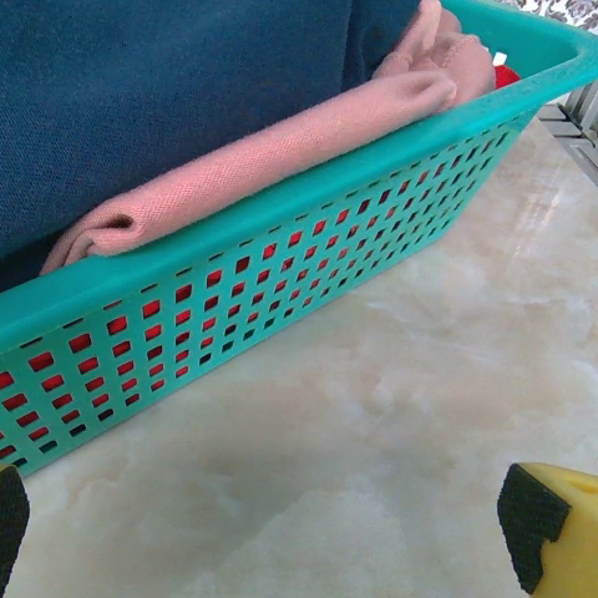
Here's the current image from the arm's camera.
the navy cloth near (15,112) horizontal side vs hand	left
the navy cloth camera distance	97 mm
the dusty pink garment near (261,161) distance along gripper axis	52 mm
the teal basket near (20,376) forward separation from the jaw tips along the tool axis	38 mm
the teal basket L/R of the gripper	left
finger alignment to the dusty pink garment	left by 1 mm, up by 52 mm
